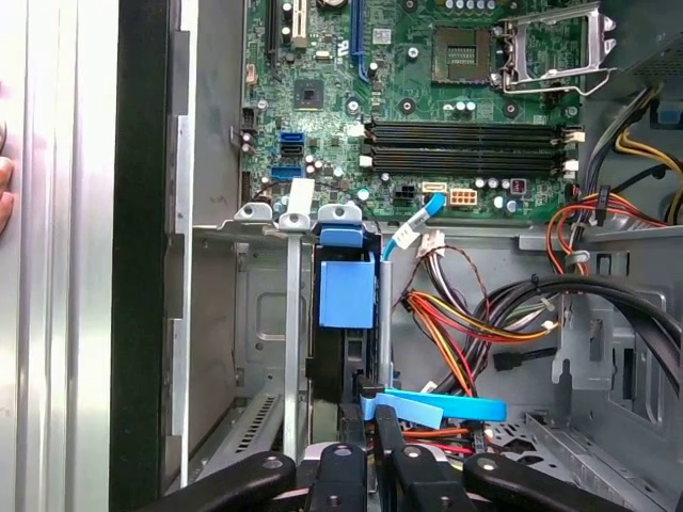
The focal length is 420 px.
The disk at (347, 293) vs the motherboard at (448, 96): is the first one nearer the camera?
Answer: Yes
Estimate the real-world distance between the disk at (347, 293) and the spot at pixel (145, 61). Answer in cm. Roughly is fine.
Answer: ~11 cm
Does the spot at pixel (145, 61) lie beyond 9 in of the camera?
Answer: No
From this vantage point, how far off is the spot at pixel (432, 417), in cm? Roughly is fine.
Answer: ~16 cm
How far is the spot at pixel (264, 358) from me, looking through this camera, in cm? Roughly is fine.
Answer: ~32 cm
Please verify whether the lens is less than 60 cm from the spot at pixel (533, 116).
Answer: Yes
